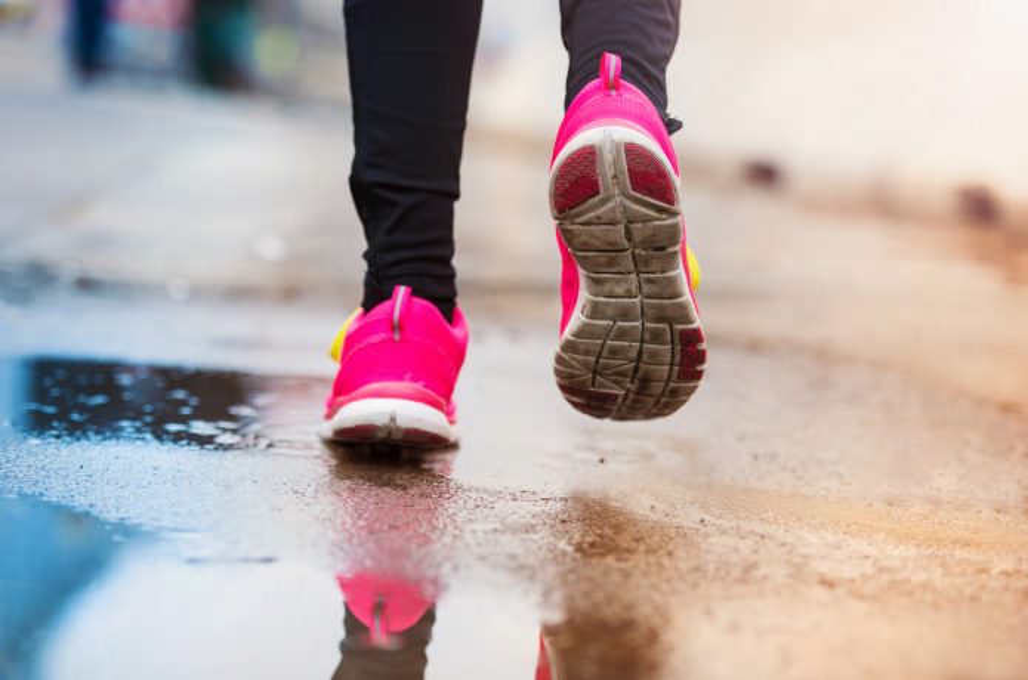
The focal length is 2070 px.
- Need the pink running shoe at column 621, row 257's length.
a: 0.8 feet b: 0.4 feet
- a: 0.8 feet
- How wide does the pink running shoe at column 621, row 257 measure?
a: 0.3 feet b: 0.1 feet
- a: 0.3 feet
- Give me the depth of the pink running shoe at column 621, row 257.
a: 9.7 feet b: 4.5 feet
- b: 4.5 feet
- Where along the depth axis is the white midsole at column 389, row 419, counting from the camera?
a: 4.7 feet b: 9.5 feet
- a: 4.7 feet
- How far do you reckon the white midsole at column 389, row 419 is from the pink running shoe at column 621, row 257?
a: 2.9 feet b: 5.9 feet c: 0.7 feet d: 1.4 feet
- c: 0.7 feet
